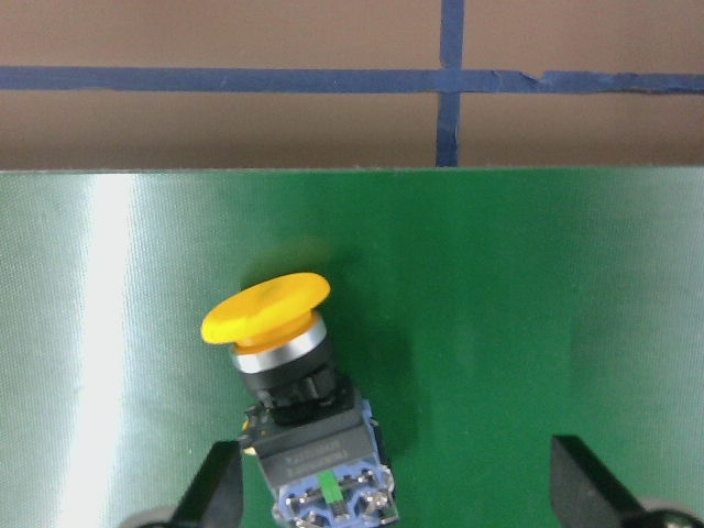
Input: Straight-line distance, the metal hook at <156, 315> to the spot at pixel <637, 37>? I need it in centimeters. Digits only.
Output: Not in view
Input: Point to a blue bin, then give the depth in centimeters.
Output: Not visible
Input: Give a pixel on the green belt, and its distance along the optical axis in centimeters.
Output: <527, 309>, 17.5 cm
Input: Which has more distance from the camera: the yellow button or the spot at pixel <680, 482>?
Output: spot at pixel <680, 482>
